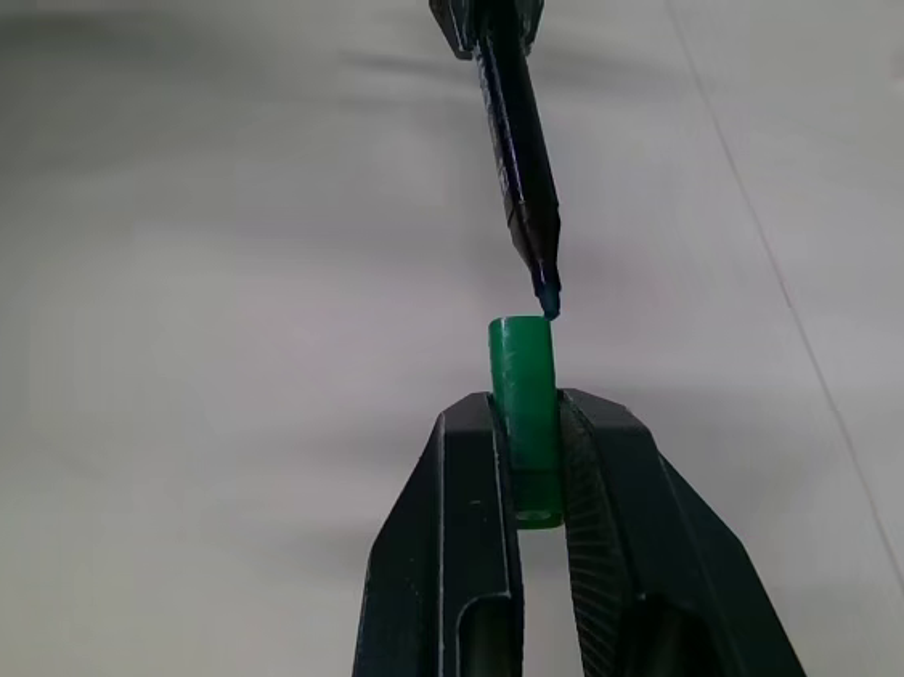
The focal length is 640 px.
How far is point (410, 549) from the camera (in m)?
0.067
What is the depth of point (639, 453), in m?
0.073
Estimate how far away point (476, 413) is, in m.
0.089
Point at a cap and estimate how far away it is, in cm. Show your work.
Location: (522, 385)
Edges: (517, 316), (539, 528)
Size in pixels = sqrt((539 - 517)^2 + (528 - 316)^2) = 213 px
True size ≈ 3.3 cm
Depth = focal length * true size / size in pixels = 640 * 3.3 / 213 = 9.9 cm
